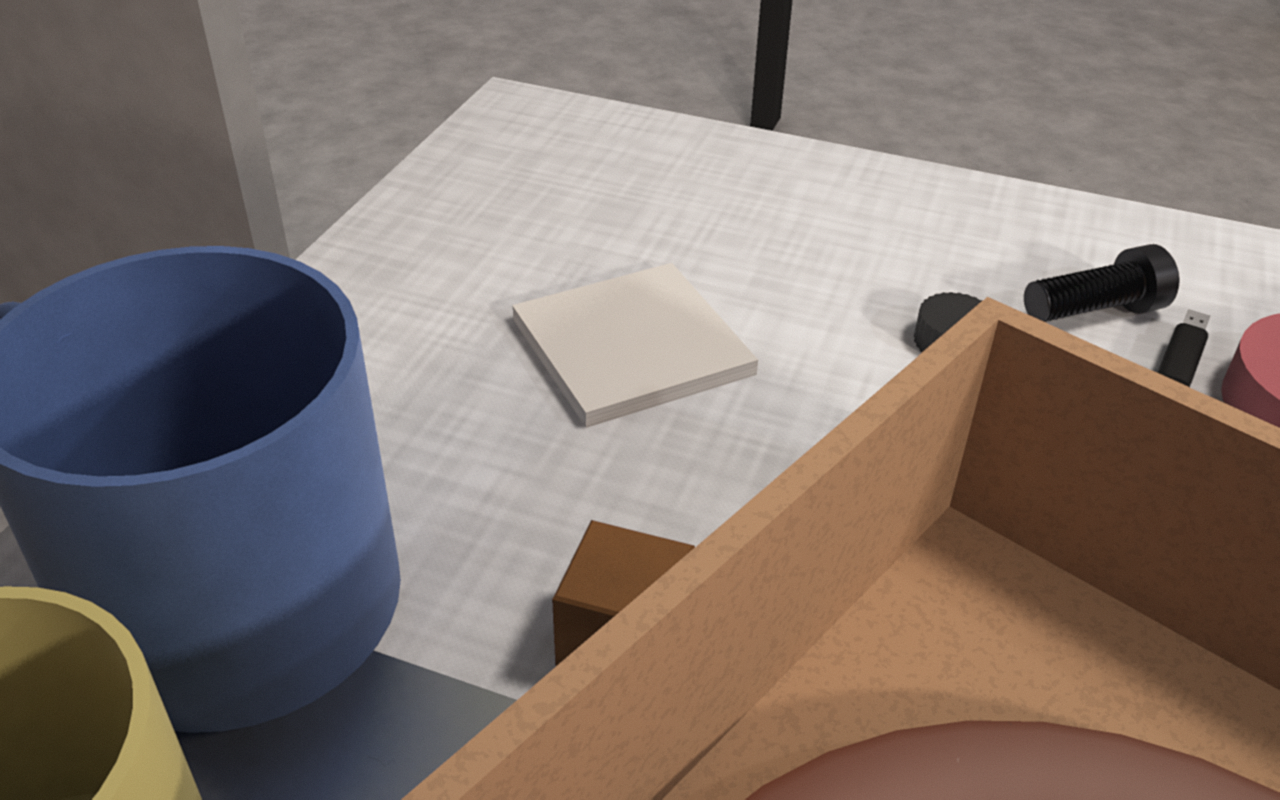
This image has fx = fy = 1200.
The estimated distance from the mug seen at (231, 535) to the bolt seen at (1109, 286) is 32.1 cm.
From the viewpoint of this photo, the bolt seen at (1109, 286) is 43.9 cm away.
Seen from the camera, the plug seen at (1185, 348) lies at a depth of 42.1 cm.
In this image, pixel (374, 538) is behind the mug seen at (231, 535) by roughly 4.5 cm.
